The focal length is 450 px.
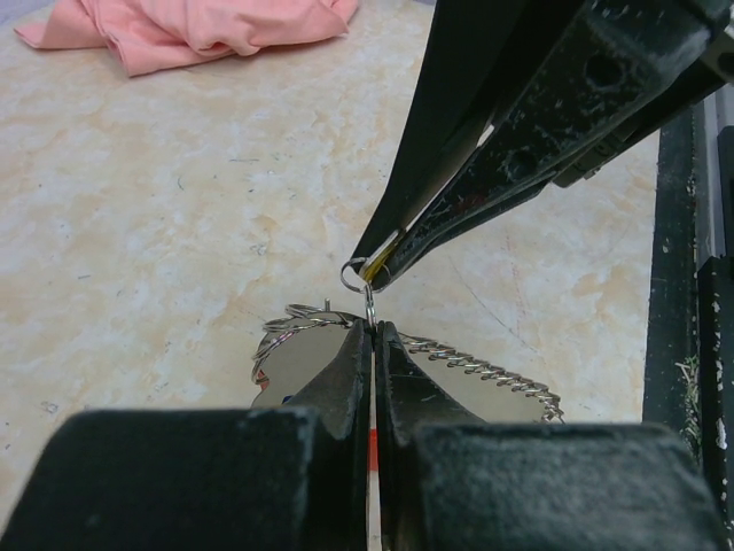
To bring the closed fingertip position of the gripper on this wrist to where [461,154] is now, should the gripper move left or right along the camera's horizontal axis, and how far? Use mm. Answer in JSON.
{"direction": "right", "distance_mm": 26}

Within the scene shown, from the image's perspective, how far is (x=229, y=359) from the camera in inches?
10.57

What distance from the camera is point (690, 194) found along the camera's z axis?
1.318ft

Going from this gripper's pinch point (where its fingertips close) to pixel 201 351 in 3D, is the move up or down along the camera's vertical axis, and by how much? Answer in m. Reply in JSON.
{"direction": "down", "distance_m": 0.027}

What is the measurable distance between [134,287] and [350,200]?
167 millimetres

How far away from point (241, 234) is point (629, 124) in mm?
265

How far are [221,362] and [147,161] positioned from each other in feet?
0.675

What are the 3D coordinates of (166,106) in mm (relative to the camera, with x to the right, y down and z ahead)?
(-195, -160, 420)

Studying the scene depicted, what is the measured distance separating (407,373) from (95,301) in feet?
0.876

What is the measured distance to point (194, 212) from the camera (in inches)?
13.37

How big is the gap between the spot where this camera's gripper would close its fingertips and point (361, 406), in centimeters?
6.8

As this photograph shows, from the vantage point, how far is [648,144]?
0.418 m

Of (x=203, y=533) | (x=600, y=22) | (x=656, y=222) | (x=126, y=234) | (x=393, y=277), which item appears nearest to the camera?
(x=203, y=533)

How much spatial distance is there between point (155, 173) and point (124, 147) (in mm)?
49

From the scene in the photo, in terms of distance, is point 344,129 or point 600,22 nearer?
point 600,22

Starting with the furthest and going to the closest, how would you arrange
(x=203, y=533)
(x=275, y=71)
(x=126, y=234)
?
1. (x=275, y=71)
2. (x=126, y=234)
3. (x=203, y=533)

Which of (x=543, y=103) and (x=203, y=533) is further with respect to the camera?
(x=543, y=103)

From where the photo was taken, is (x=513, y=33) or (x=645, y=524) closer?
(x=645, y=524)

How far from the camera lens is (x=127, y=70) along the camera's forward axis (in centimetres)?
43.3

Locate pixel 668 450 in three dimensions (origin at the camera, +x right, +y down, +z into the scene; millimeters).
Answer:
(22, 13, 33)

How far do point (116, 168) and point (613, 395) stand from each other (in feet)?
1.317

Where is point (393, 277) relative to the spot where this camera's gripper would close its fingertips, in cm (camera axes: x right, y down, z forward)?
(0.7, -1.9, 1.5)

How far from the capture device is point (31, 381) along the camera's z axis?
0.254 m

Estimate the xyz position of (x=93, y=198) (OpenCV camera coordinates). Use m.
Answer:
(-0.217, -0.060, 0.344)

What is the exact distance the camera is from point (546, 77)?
0.095 m

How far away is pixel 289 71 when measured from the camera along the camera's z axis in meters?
0.465

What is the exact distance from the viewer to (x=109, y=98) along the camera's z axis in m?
0.424
